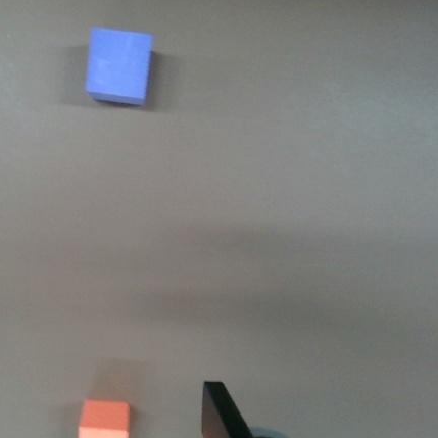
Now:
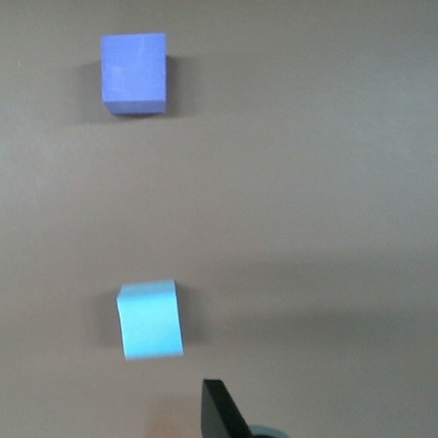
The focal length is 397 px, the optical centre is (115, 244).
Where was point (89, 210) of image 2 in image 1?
[61, 187]
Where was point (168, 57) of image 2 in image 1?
[152, 55]
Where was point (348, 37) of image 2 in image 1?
[316, 61]
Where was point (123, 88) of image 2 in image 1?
[106, 80]
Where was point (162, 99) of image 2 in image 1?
[141, 96]
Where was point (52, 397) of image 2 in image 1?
[9, 352]
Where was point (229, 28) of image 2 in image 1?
[212, 34]
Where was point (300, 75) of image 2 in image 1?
[269, 89]
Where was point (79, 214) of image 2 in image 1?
[51, 189]
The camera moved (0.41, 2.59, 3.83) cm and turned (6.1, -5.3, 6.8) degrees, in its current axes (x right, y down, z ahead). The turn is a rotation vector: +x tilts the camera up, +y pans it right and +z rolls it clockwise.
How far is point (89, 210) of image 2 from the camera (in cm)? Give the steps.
Match in image 1: (61, 187)
Lens distortion: small
Without the rotation = (61, 187) rotated by (-6.1, 5.3, -6.8) degrees = (95, 234)
Shift in y = 234 - 210 = 24 px
Pixels from centre = 234 - 244 = -10 px
Depth = (focal length * move down - pixels from centre * move ahead) / shift = (397 * 2.59 - (-10) * 3.83) / 24 = (1028.23 - (-38.3)) / 24 = 1066.53 / 24 = 44.4 cm
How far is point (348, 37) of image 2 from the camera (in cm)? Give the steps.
Match in image 1: (316, 61)
Lens distortion: small
Without the rotation = (316, 61) rotated by (-6.1, 5.3, -6.8) degrees = (332, 78)
Shift in y = 78 - 37 = 41 px
Pixels from centre = 78 - 244 = -166 px
Depth = (focal length * move down - pixels from centre * move ahead) / shift = (397 * 2.59 - (-166) * 3.83) / 41 = (1028.23 - (-635.78)) / 41 = 1664.01 / 41 = 40.6 cm
